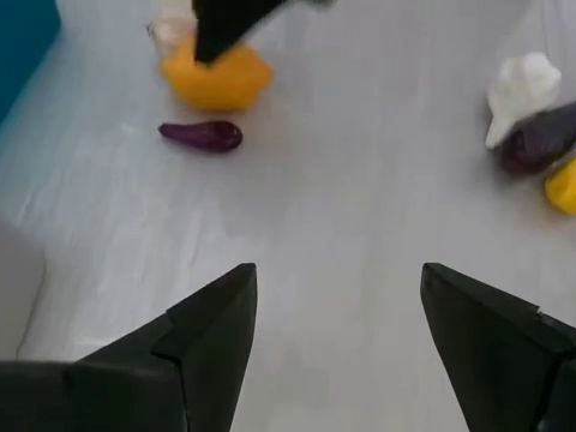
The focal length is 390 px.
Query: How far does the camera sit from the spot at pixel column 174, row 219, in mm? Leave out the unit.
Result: 274
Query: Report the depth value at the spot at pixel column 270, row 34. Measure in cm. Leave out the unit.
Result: 34.2
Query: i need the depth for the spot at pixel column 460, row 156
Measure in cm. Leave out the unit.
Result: 31.6
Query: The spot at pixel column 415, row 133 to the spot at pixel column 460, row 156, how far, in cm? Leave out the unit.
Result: 4.1
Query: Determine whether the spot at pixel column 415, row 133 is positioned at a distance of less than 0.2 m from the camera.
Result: No
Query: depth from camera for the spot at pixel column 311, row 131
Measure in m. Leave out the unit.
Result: 0.311
